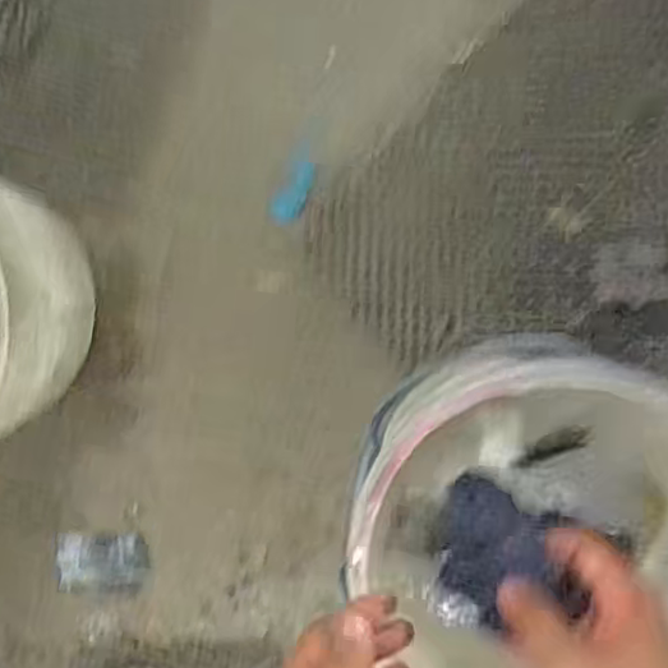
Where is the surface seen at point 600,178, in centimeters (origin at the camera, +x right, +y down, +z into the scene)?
(27.7, -16.2, 86.8)

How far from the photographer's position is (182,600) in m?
0.928

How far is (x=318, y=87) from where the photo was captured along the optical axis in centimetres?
87.2

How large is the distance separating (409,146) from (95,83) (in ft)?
1.133

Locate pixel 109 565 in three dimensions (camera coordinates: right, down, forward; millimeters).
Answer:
(-252, 259, 921)

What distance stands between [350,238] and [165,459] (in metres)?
0.314

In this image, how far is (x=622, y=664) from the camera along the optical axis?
393mm

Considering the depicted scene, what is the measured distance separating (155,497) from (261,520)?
12.0 cm

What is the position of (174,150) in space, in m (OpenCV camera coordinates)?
(-0.172, -0.198, 0.889)

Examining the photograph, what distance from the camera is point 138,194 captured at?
2.942ft

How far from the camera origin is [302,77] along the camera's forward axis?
870mm

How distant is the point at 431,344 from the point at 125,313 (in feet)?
1.089

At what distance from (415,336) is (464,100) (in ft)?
0.829

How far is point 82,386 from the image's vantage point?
0.902 meters

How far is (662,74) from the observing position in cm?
86.3

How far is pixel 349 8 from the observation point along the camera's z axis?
88.2 cm

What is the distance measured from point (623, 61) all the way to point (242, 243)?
0.439 meters

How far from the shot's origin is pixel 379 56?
876 millimetres
